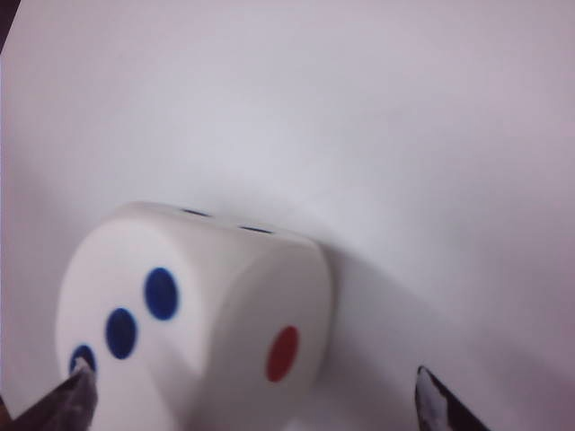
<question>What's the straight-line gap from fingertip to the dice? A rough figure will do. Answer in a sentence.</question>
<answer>It measures 3 cm.</answer>
